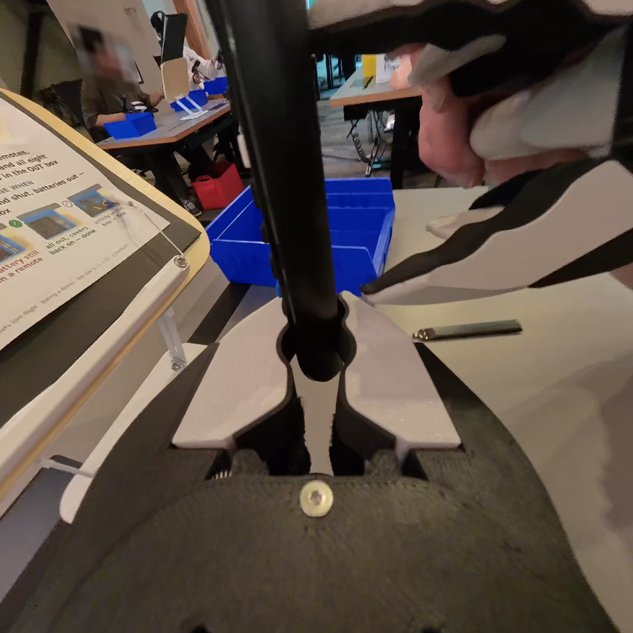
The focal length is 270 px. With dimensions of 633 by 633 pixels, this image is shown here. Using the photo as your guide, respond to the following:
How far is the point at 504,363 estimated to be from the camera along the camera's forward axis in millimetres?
319

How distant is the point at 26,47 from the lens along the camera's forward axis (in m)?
4.393

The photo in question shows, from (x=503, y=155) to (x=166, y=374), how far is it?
0.424 metres

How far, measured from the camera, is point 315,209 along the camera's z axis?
7.2 centimetres

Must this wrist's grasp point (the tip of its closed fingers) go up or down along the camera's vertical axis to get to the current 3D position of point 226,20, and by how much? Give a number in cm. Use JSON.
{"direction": "up", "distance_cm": 4.6}

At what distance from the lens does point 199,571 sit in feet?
0.134

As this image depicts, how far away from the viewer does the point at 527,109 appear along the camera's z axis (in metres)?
0.105

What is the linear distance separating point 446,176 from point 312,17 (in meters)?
0.112

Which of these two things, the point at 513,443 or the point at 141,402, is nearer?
the point at 513,443

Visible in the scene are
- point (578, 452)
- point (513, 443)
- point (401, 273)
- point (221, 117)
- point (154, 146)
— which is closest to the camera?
point (513, 443)

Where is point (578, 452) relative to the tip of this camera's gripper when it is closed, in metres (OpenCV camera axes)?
(0.246, 0.138, 0.107)

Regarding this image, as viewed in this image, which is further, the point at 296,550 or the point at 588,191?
the point at 588,191

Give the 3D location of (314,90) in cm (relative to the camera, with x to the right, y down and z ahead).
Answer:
(-0.1, -5.1, 6.0)

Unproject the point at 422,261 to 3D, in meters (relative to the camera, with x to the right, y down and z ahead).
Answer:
(0.035, -0.018, 0.088)

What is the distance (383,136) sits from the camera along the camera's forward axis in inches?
117.37

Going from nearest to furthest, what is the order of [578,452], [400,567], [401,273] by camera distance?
[400,567] < [401,273] < [578,452]

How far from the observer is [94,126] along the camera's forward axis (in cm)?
214.8

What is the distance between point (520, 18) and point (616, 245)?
0.074m

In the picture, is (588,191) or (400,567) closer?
(400,567)

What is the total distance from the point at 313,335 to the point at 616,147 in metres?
0.117

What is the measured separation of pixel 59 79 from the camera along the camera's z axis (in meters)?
4.641

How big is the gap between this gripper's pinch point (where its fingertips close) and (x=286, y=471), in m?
0.222

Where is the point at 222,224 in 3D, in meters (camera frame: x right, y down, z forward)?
(-0.171, -0.168, 0.484)

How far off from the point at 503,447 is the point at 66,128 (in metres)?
0.404

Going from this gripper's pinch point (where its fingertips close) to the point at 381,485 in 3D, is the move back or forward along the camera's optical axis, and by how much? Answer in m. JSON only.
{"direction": "back", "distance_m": 0.092}

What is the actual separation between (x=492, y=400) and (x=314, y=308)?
0.297 metres

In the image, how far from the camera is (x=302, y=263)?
8.0cm
